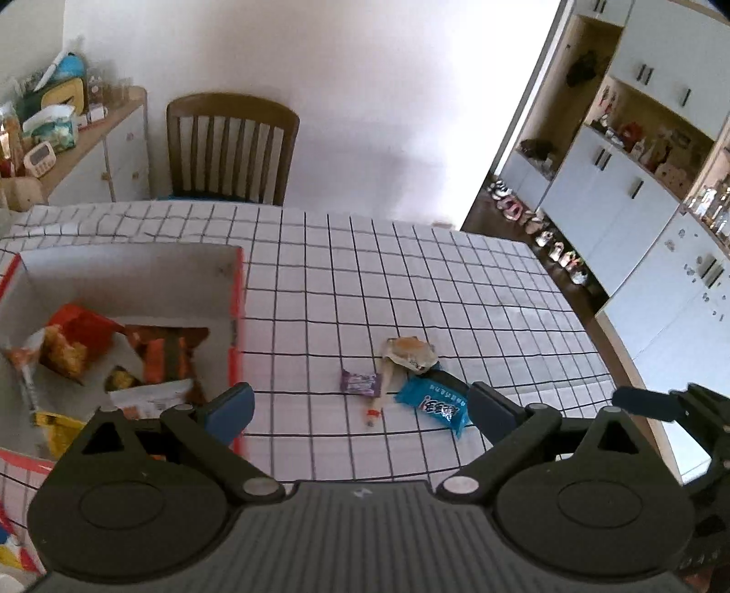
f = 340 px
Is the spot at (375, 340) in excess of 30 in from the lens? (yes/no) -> no
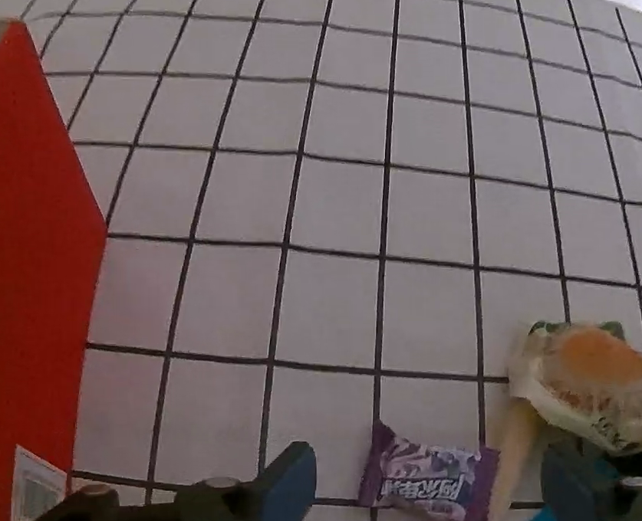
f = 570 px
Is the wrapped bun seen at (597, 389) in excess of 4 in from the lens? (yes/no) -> yes
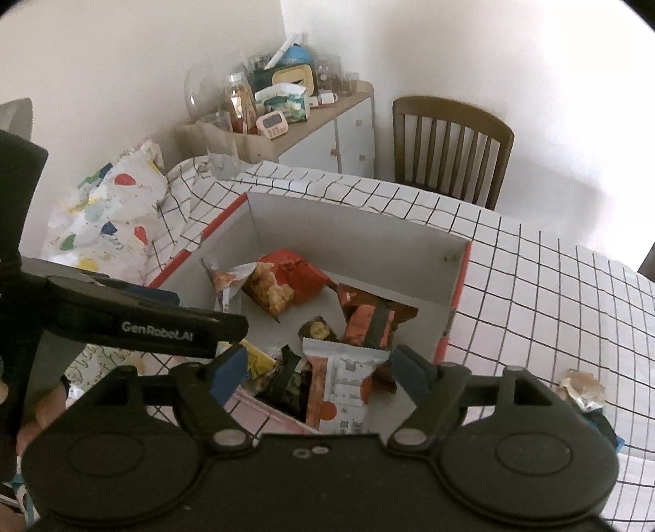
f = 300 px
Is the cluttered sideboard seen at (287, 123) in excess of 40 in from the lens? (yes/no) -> no
